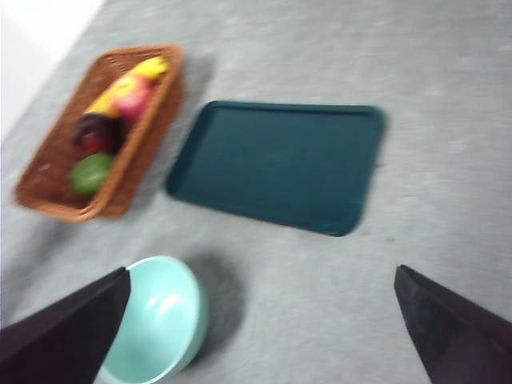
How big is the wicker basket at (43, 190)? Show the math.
True size: about 28.9 cm
Edge pixels: (61, 219), (149, 45)
Size in the image = sqrt((149 - 61)^2 + (219 - 45)^2) = 195 px
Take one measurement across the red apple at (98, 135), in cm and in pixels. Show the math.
True size: about 5.3 cm
Edge pixels: (98, 114), (98, 152)
Size in the image = 152 - 114 = 38 px
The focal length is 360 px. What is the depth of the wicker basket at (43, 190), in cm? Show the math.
Distance = focal length * true size / size in the image = 360 * 28.9 / 195 = 53.4 cm
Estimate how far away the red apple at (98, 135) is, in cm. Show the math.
Distance = focal length * true size / size in the image = 360 * 5.3 / 38 = 50.2 cm
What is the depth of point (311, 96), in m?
0.474
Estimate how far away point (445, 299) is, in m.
0.096
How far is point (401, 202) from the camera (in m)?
0.361
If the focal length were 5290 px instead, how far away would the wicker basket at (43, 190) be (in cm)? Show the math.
Distance = focal length * true size / size in the image = 5290 * 28.9 / 195 = 784.0 cm
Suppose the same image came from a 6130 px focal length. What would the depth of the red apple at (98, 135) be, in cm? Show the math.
Distance = focal length * true size / size in the image = 6130 * 5.3 / 38 = 855.0 cm
